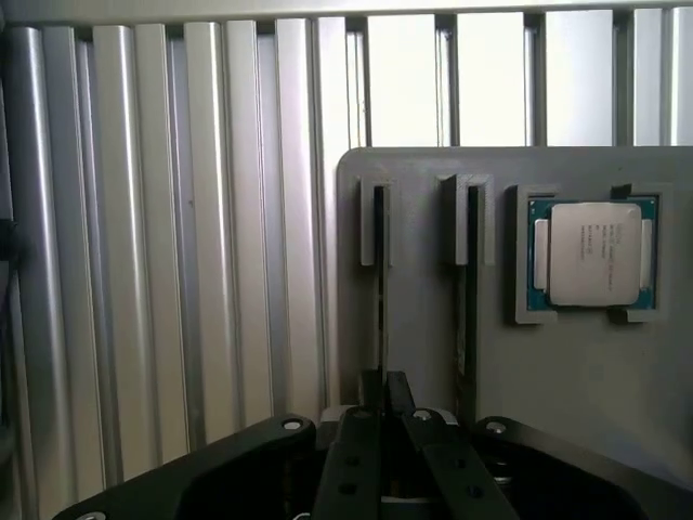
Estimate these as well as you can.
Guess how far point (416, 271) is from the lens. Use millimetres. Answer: 186 millimetres
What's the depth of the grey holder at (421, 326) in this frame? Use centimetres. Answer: 18.7 centimetres
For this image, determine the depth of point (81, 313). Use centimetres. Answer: 19.4 centimetres
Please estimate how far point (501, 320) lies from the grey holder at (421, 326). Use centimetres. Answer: 3.5 centimetres
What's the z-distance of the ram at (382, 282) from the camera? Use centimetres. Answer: 17.1 centimetres
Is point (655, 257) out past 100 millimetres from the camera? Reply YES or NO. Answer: YES
